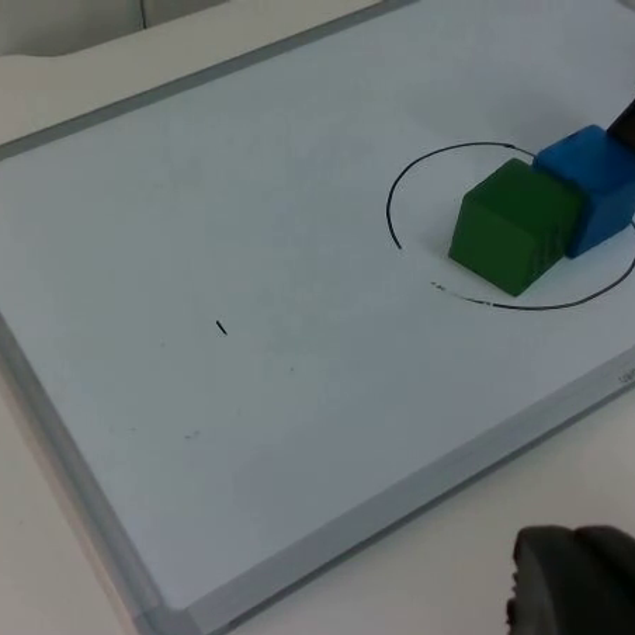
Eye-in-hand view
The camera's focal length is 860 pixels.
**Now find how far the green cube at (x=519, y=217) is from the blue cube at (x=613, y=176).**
6.5 centimeters

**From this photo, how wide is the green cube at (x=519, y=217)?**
7.0 centimeters

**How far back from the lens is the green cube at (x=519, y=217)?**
48.5 centimeters

